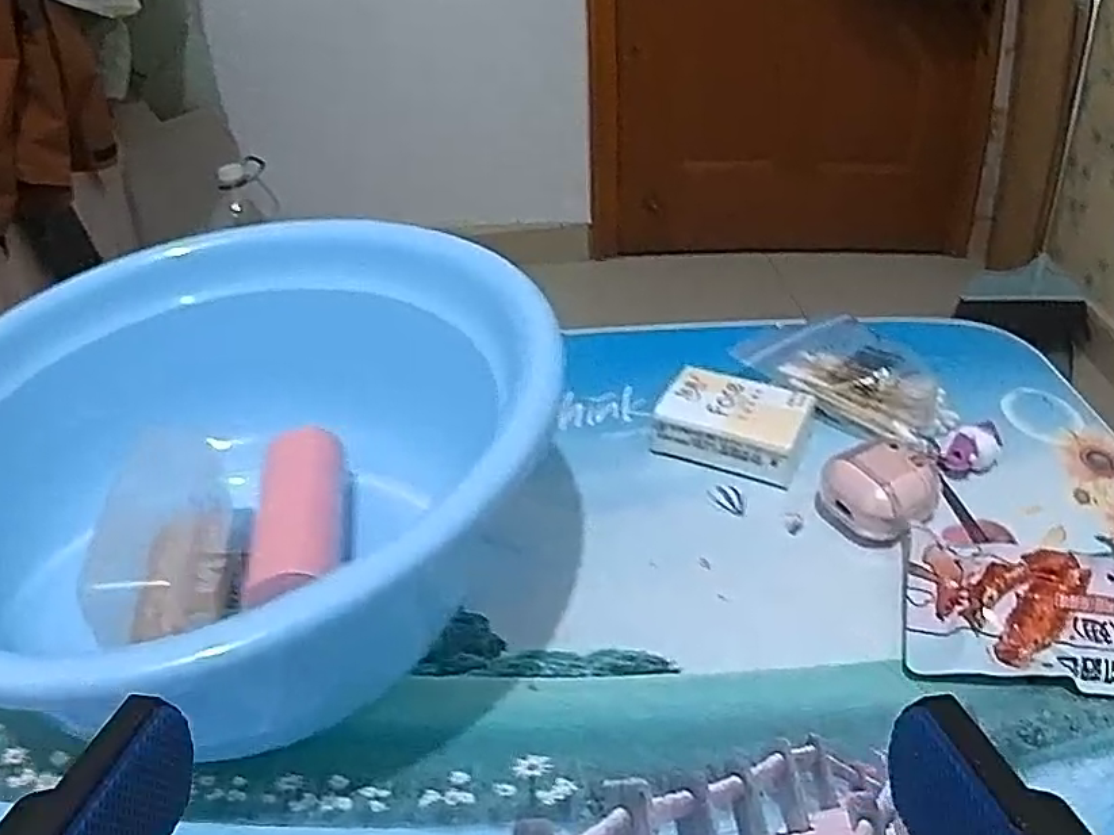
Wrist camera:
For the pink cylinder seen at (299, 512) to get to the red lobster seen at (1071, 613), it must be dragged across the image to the right.
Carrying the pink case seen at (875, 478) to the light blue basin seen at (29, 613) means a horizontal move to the left in the frame.
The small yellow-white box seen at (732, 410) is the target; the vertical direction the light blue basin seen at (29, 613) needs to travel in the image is up.
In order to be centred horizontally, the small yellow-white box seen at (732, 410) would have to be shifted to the left.
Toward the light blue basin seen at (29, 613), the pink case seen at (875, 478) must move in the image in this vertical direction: down.
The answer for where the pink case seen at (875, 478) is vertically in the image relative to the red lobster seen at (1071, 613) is up.
